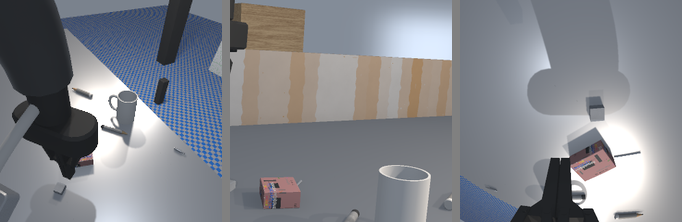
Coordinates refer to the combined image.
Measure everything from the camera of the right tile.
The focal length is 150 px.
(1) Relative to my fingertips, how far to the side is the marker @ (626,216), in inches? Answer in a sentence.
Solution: The sideways correction needed to align the end effector with the marker @ (626,216) is 7.7in to the right.
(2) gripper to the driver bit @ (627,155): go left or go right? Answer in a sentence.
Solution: Aligning the TCP with the driver bit @ (627,155) requires a shift to the right.
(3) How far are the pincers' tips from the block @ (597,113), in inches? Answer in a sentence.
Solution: Measured at the fingertips, my distance to the block @ (597,113) is 4.8in.
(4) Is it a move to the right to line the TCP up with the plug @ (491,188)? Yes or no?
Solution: No
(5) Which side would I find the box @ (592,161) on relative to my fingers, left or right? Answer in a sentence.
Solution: The lateral correction needed for the box @ (592,161) is to the right.
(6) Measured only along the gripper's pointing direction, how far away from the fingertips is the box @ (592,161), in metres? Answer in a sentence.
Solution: The gripper's remaining advance to be level with the box @ (592,161) is 0.093m.
